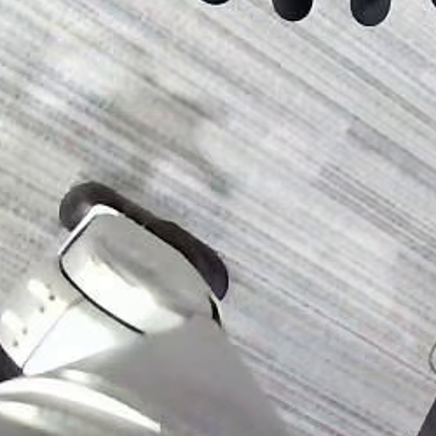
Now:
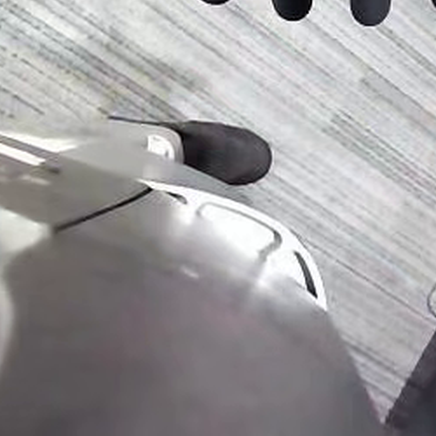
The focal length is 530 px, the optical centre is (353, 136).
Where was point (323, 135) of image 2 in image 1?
[311, 188]
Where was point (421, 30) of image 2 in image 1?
[407, 77]
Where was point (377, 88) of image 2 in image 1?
[365, 138]
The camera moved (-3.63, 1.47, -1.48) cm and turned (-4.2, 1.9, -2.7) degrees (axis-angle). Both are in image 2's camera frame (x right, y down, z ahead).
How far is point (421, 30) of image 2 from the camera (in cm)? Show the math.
Match in image 1: (407, 77)
Lens distortion: small
With the camera's turn undone = (407, 77) rotated by (4.2, -1.9, 2.7) degrees = (393, 40)
Disparity in x = 393 - 421 = -28 px
Pixels from centre = 393 - 353 = 40 px
Depth = (focal length * move right - pixels from centre * move ahead) / disparity = (530 * (-3.63) - 40 * (-1.48)) / (-28) = (-1923.9 - (-59.2)) / (-28) = -1864.7 / (-28) = 66.6 cm
